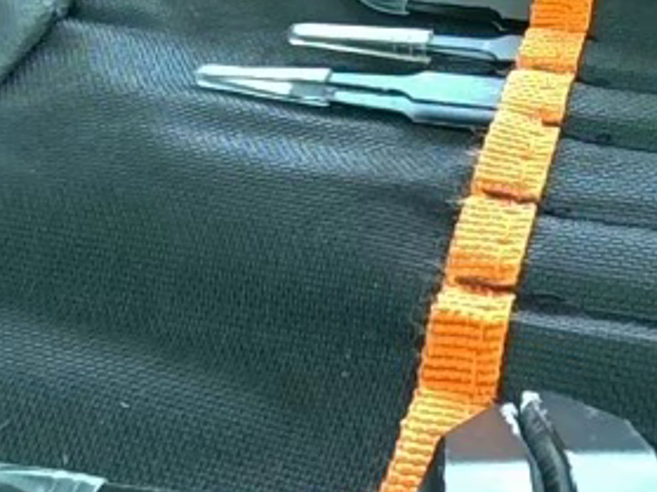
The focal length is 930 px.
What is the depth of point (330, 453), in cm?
11.1
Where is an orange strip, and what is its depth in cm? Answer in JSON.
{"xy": [462, 349], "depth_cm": 11.6}
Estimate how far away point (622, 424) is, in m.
0.089
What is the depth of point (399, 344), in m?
0.118
